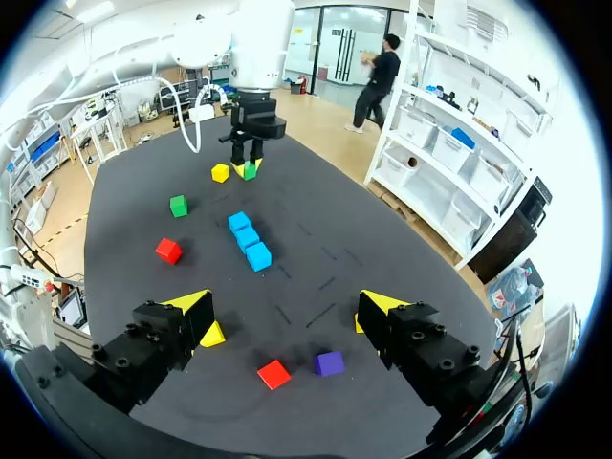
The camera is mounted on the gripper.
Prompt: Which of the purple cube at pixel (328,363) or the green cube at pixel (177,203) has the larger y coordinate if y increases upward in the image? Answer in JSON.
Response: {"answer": "the green cube"}

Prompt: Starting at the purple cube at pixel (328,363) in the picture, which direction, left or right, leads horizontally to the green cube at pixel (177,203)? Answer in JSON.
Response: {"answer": "left"}

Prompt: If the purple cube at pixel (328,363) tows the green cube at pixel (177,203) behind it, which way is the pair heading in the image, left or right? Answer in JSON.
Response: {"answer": "right"}

